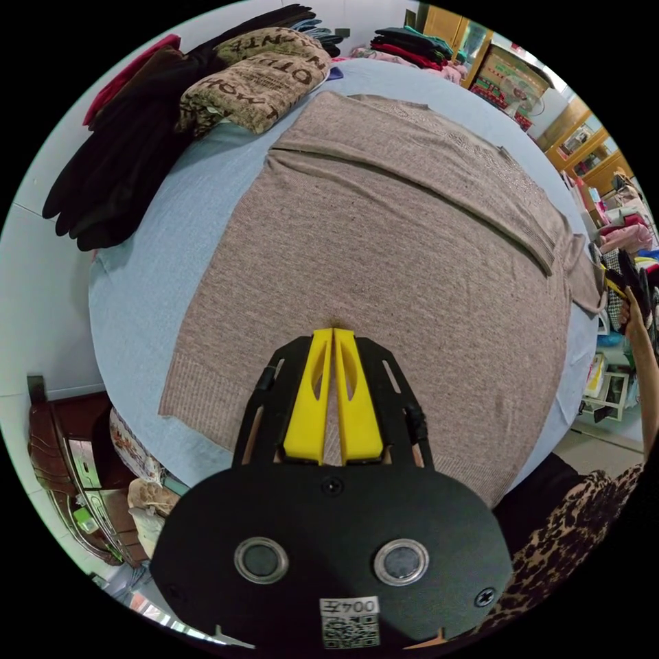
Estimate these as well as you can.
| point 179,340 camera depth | 18 cm |
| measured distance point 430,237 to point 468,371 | 16 cm |
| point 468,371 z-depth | 18 cm |
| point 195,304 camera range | 18 cm |
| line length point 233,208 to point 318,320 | 18 cm |
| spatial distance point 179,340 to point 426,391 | 28 cm |
